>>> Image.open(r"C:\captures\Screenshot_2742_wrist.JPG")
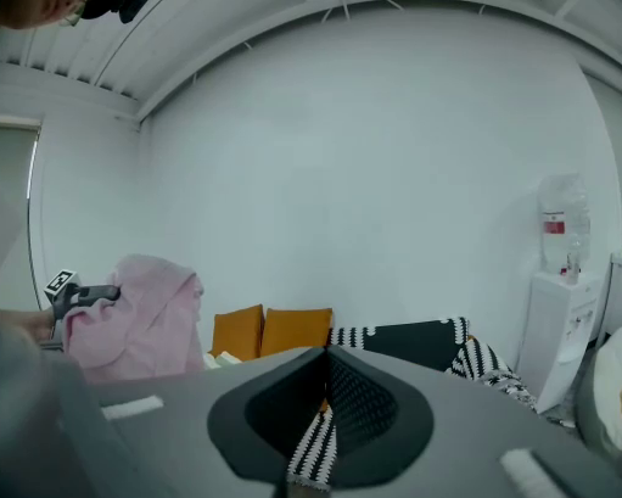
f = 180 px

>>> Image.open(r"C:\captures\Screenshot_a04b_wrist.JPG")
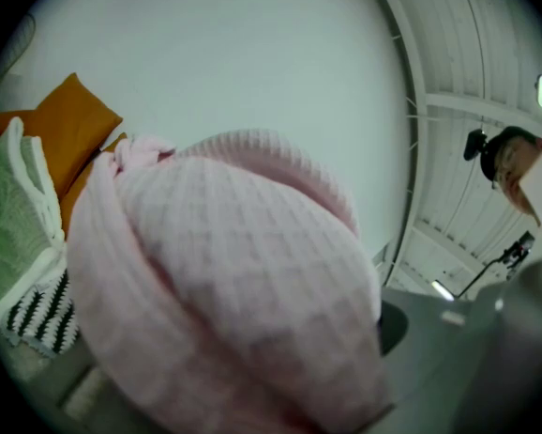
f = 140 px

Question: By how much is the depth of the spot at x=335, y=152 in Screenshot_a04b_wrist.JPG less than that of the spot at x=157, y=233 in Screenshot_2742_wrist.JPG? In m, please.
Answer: 0.59 metres

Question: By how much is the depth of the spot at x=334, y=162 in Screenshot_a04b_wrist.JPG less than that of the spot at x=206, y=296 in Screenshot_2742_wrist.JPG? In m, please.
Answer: 0.41 metres

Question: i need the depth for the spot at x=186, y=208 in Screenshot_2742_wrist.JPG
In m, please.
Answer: About 1.30 metres

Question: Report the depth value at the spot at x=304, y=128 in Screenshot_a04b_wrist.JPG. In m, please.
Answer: About 0.71 metres

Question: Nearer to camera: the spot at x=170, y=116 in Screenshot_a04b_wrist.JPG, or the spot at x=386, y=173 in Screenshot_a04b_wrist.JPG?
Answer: The spot at x=170, y=116 in Screenshot_a04b_wrist.JPG

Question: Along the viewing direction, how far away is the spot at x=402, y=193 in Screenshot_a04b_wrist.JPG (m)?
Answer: About 1.45 metres

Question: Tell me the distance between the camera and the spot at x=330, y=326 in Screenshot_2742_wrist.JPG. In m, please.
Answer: About 1.01 metres

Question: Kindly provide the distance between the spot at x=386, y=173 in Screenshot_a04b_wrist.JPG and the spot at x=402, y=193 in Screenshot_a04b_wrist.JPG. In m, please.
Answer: About 0.71 metres

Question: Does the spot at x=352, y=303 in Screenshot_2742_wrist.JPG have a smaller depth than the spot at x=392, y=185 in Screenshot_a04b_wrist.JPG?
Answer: Yes

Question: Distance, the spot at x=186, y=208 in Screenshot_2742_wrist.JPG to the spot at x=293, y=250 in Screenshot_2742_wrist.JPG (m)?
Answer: About 0.96 metres

